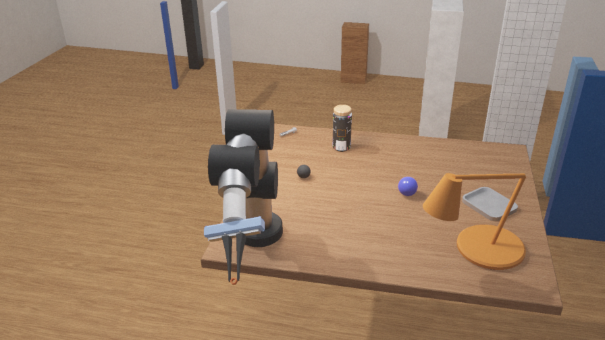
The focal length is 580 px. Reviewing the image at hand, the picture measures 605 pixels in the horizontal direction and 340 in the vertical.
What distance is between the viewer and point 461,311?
2459mm

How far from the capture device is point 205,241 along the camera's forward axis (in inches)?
113.19

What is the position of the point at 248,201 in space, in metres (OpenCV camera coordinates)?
(-0.138, 0.080, 1.482)

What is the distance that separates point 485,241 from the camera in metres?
1.503

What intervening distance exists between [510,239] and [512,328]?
3.392 feet

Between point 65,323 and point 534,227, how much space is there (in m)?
1.894

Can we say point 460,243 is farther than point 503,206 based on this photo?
No

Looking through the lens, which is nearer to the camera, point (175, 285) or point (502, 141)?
point (175, 285)

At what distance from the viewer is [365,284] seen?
1.417 meters

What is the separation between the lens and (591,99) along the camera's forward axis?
247.4 cm

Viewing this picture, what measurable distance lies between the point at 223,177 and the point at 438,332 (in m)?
1.450

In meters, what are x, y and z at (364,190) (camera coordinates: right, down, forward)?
(0.186, 0.061, 1.739)

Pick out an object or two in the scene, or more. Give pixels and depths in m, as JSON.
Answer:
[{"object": "ball", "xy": [303, 171], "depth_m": 1.773}, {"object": "tray", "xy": [488, 203], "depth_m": 1.669}, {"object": "jar", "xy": [342, 127], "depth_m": 1.880}]

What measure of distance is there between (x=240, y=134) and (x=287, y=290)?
1.399 m

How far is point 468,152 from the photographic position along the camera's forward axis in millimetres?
1916

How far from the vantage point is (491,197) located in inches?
66.59

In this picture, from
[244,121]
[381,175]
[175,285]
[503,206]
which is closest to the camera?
[244,121]

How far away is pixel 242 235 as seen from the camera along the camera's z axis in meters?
1.227
